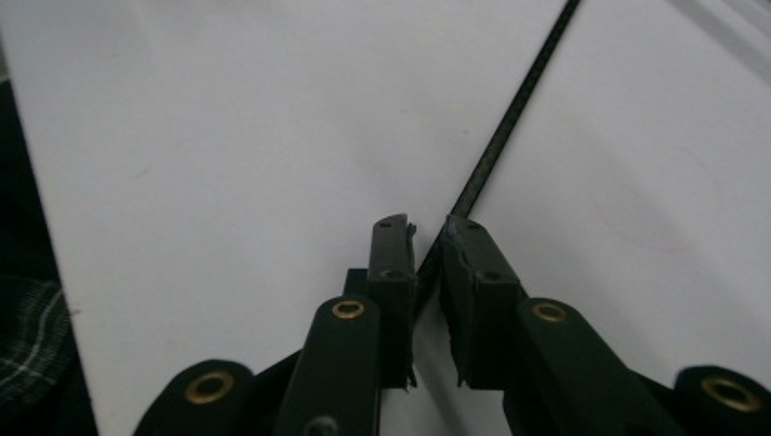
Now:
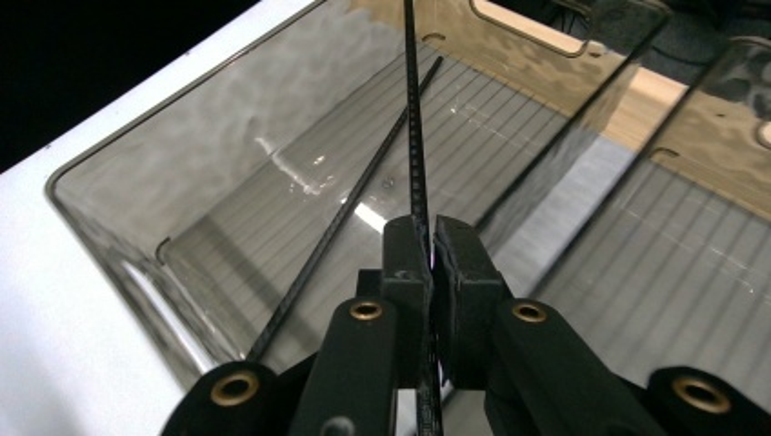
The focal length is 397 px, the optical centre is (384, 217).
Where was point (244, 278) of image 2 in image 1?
out of view
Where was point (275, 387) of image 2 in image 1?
on the gripper
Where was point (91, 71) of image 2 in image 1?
out of view
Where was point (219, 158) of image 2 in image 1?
out of view
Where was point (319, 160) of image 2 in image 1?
out of view
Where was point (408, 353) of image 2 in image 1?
on the gripper
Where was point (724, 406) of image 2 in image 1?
on the gripper
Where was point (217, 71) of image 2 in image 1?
out of view
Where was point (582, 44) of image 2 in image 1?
out of view
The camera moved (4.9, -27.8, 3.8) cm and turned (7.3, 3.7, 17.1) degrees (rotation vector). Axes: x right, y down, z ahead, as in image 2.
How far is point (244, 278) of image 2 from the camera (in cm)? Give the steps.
Match in image 1: out of view, so can't triangulate
Estimated depth ≈ 22.4 cm
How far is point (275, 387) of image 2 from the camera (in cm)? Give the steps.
Match in image 1: it moves with the camera, so can't triangulate
Estimated depth ≈ 5.6 cm
